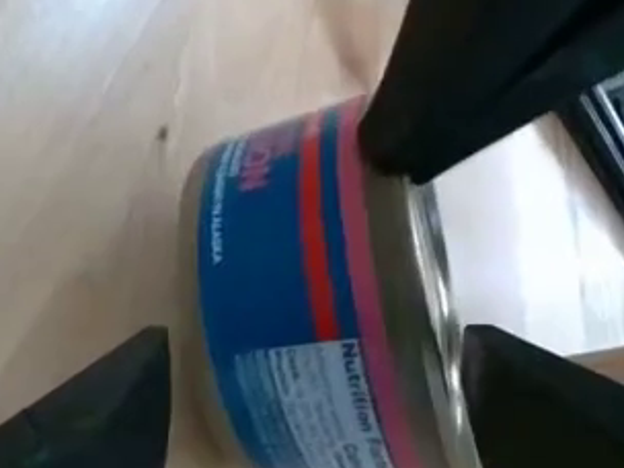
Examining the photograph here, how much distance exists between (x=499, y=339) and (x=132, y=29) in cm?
12.3

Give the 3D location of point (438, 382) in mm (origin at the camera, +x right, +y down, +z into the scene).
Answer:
(20, 24, 110)

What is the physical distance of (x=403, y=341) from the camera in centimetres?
10.8

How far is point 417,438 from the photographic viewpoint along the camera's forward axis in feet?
0.373

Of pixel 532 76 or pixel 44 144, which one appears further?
pixel 44 144

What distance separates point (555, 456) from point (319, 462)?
54mm

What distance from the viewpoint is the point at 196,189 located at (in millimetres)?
134

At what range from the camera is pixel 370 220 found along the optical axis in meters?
0.111

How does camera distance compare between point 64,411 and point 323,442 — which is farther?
point 323,442

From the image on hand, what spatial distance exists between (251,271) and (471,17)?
0.180 ft

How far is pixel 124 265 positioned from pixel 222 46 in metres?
0.087

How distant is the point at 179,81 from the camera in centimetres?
18.0

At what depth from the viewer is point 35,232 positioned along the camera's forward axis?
13.0 centimetres

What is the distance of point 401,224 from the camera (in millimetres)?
110

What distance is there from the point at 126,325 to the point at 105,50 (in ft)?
0.224

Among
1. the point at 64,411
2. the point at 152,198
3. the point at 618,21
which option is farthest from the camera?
the point at 152,198

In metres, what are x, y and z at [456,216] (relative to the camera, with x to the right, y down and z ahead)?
(0.065, -0.008, 0.312)

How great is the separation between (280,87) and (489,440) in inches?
6.00

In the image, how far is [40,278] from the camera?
0.418ft

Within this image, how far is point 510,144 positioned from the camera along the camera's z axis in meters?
0.419

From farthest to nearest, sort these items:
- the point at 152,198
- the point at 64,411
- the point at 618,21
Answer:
the point at 152,198, the point at 618,21, the point at 64,411

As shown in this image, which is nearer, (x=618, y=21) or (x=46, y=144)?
(x=618, y=21)

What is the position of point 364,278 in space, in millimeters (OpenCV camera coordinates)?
(8, 7, 110)
